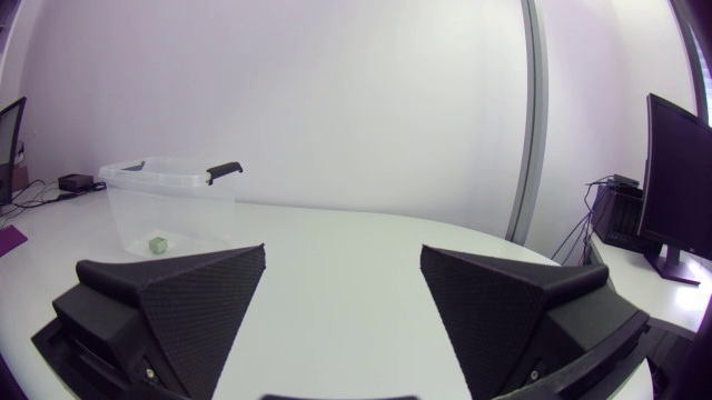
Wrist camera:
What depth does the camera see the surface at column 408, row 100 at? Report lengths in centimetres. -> 74.0 cm.
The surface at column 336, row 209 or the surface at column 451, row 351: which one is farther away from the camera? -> The surface at column 336, row 209.
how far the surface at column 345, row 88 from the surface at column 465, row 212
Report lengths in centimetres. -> 59.5 cm.
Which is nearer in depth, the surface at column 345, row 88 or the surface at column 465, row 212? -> The surface at column 345, row 88.
